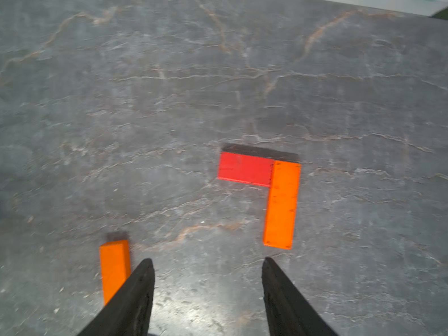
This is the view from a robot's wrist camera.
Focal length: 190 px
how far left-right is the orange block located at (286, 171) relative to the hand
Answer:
9cm to the right
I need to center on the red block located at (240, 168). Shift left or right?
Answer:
right
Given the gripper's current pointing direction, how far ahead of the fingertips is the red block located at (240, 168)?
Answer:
14cm
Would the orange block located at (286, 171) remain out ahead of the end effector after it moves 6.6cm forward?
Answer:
yep
